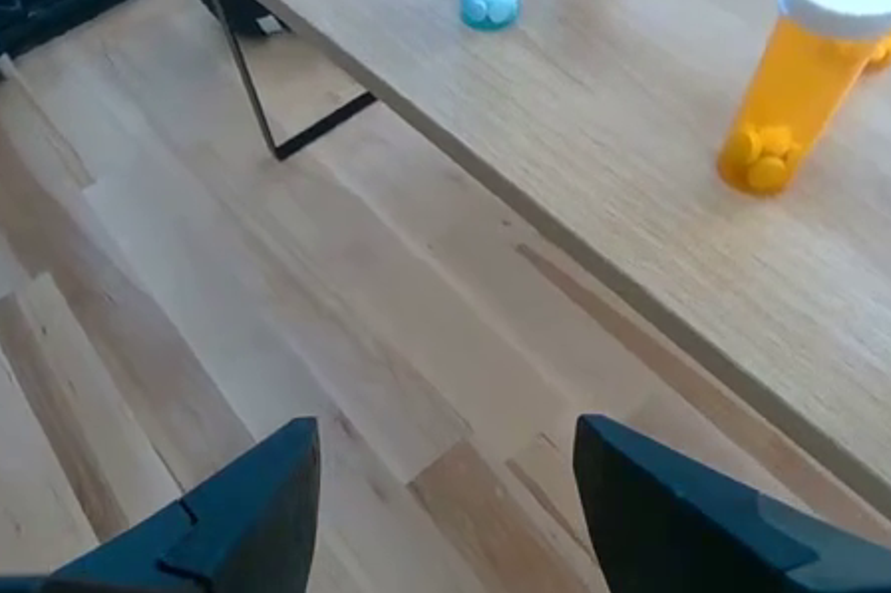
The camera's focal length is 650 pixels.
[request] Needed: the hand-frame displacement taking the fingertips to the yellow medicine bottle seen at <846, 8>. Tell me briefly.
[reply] Roughly 9 centimetres to the right, 7 centimetres up and 6 centimetres forward.
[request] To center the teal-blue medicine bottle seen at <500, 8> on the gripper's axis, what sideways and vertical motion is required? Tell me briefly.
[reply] Jog 3 centimetres to the right and 8 centimetres up.
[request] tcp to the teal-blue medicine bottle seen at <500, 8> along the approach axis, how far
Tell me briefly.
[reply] 17 centimetres ahead.
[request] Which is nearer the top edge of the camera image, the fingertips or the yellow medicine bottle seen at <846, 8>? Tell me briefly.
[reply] The yellow medicine bottle seen at <846, 8> is nearer the top of the camera image than the fingertips.
